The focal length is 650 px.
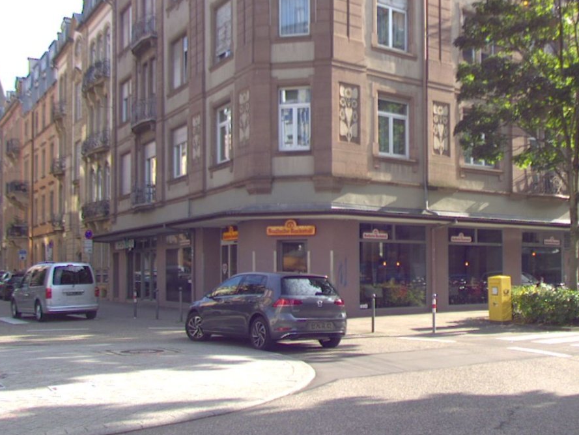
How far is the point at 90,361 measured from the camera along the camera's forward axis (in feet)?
33.3

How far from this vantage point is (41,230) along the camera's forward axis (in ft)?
164

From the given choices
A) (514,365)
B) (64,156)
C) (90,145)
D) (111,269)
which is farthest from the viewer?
(64,156)

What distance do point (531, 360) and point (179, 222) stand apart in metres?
17.7

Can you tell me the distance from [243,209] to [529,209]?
447 inches

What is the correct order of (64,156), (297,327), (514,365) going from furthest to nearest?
(64,156) → (297,327) → (514,365)

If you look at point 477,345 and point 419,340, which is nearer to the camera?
point 477,345

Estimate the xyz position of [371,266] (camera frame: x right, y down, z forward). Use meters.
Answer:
(3.37, 1.95, 26.35)

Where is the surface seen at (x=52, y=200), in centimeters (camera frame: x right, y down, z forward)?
(-1670, -110, 4786)

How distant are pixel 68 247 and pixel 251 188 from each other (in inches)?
998

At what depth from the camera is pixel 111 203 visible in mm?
34096

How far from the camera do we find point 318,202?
20.1 meters

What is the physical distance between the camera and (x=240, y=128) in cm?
2155

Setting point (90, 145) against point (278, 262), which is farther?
point (90, 145)

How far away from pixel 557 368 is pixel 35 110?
49.8m

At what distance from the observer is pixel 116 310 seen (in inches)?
1085

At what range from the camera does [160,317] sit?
2223cm

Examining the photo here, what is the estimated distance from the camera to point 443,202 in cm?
2231

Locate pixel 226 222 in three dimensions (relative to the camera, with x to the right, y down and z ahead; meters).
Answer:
(-1.92, 0.18, 20.62)

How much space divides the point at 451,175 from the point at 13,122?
49554 millimetres

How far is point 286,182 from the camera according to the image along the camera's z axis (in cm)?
2037

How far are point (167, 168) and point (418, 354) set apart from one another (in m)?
18.1

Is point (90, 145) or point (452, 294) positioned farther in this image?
point (90, 145)
